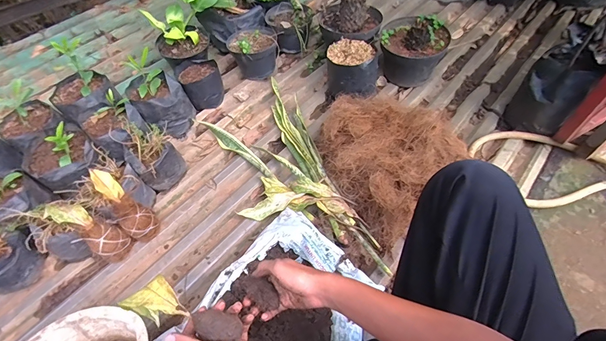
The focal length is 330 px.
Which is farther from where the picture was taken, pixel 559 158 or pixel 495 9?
pixel 495 9

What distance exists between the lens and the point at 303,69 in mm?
1165

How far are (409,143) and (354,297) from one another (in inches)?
19.97

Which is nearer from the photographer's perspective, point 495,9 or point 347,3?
point 347,3

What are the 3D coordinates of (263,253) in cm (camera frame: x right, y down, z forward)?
(-8.7, 18.1, 72.2)

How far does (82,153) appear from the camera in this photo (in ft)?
2.79

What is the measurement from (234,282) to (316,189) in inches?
11.41

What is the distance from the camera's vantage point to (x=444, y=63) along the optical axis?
1172 mm

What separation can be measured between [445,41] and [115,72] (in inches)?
44.75

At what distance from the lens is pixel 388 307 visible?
419 mm

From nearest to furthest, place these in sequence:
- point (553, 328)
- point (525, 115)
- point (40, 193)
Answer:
point (553, 328)
point (40, 193)
point (525, 115)

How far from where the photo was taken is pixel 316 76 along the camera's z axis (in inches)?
45.24

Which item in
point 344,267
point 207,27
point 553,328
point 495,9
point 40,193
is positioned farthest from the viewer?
point 495,9

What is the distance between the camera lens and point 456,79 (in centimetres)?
110.0

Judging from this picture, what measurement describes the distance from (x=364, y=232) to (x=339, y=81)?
480 millimetres

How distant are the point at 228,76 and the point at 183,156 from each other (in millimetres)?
385

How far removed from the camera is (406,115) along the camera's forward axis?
0.88 metres

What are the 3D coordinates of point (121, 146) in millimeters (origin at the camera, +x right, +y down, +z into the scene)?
(-479, -63, 870)

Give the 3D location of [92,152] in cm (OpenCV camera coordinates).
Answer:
(-54.0, -4.7, 85.0)

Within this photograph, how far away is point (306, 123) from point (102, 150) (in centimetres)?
57.1

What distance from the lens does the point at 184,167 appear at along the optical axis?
0.94m

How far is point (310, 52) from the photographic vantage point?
1166mm

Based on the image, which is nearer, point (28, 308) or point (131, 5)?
point (28, 308)
